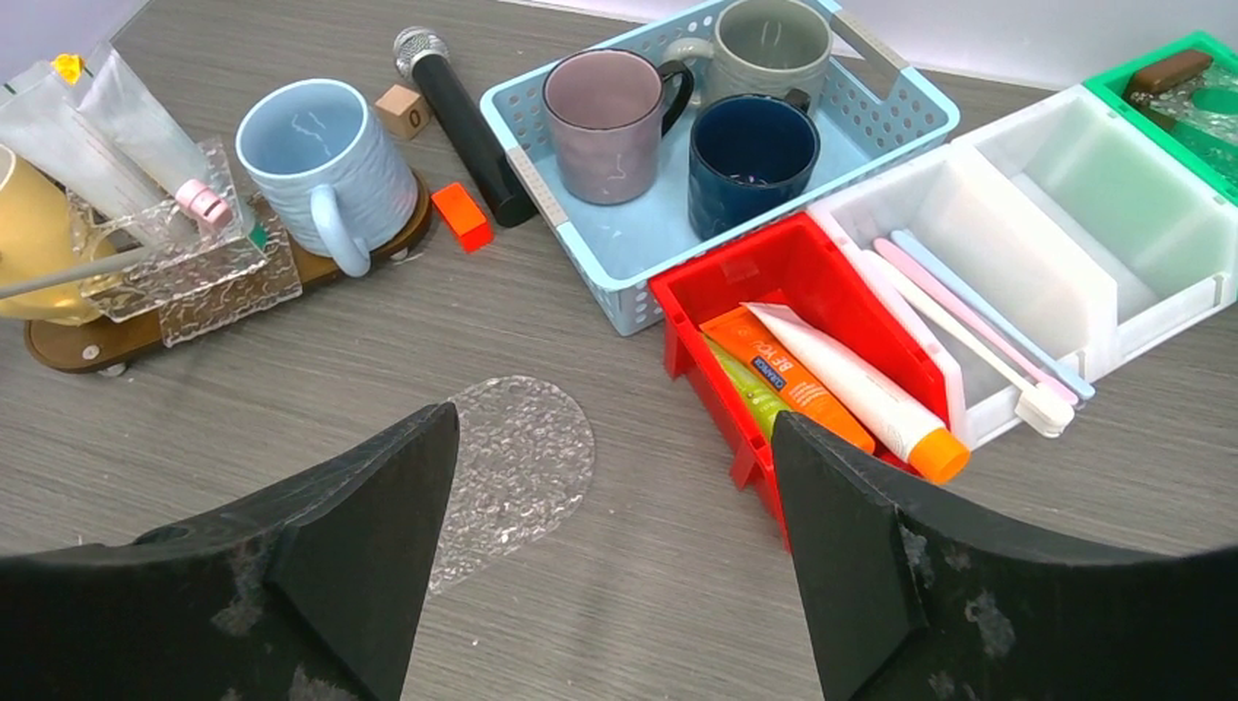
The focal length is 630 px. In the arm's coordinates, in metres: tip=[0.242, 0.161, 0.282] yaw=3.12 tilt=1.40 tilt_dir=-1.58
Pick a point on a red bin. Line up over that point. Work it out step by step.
Red bin: at (759, 270)
Going straight down, the gripper lands at: (646, 599)
Gap right in the picture: about 0.084 m
Gap up in the picture: about 0.208 m
Picture right, in the arm's axes = (cos(yaw), sin(yaw)) = (cos(3.12), sin(3.12)) = (-1.000, 0.022)
Picture up, in the arm's axes = (-sin(yaw), cos(yaw)) = (-0.022, -1.000)
Move = gap right * picture right + gap up * picture up = 0.084 * (-1.000, 0.022) + 0.208 * (-0.022, -1.000) = (-0.089, -0.206) m
Goal = tip + move = (0.242, 0.161) + (-0.089, -0.206) = (0.153, -0.045) m
Distance to move = sqrt((-0.089)^2 + (-0.206)^2) = 0.224 m
Lined up before the move (within 0.02 m)? 0.224 >= 0.02, so no
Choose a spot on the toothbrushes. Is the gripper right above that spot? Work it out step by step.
Toothbrushes: at (970, 317)
Going straight down, the gripper lands at: (646, 599)
Gap right in the picture: about 0.222 m
Gap up in the picture: about 0.172 m
Picture right, in the arm's axes = (cos(yaw), sin(yaw)) = (cos(3.12), sin(3.12)) = (-1.000, 0.022)
Picture up, in the arm's axes = (-sin(yaw), cos(yaw)) = (-0.022, -1.000)
Move = gap right * picture right + gap up * picture up = 0.222 * (-1.000, 0.022) + 0.172 * (-0.022, -1.000) = (-0.226, -0.167) m
Goal = tip + move = (0.242, 0.161) + (-0.226, -0.167) = (0.016, -0.006) m
Distance to move = sqrt((-0.226)^2 + (-0.167)^2) = 0.281 m
Lined up (within 0.02 m)? 0.281 >= 0.02, so no
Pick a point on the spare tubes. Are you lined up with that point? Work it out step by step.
Spare tubes: at (847, 387)
Going straight down, the gripper lands at: (646, 599)
Gap right in the picture: about 0.126 m
Gap up in the picture: about 0.112 m
Picture right, in the arm's axes = (cos(yaw), sin(yaw)) = (cos(3.12), sin(3.12)) = (-1.000, 0.022)
Picture up, in the arm's axes = (-sin(yaw), cos(yaw)) = (-0.022, -1.000)
Move = gap right * picture right + gap up * picture up = 0.126 * (-1.000, 0.022) + 0.112 * (-0.022, -1.000) = (-0.128, -0.109) m
Goal = tip + move = (0.242, 0.161) + (-0.128, -0.109) = (0.114, 0.052) m
Distance to move = sqrt((-0.128)^2 + (-0.109)^2) = 0.168 m
Lined up (within 0.02 m)? 0.168 >= 0.02, so no
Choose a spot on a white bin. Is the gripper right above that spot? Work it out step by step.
White bin: at (1022, 219)
Going straight down, the gripper lands at: (646, 599)
Gap right in the picture: about 0.250 m
Gap up in the picture: about 0.218 m
Picture right, in the arm's axes = (cos(yaw), sin(yaw)) = (cos(3.12), sin(3.12)) = (-1.000, 0.022)
Picture up, in the arm's axes = (-sin(yaw), cos(yaw)) = (-0.022, -1.000)
Move = gap right * picture right + gap up * picture up = 0.250 * (-1.000, 0.022) + 0.218 * (-0.022, -1.000) = (-0.255, -0.212) m
Goal = tip + move = (0.242, 0.161) + (-0.255, -0.212) = (-0.013, -0.051) m
Distance to move = sqrt((-0.255)^2 + (-0.212)^2) = 0.332 m
Lined up (within 0.02 m)? 0.332 >= 0.02, so no
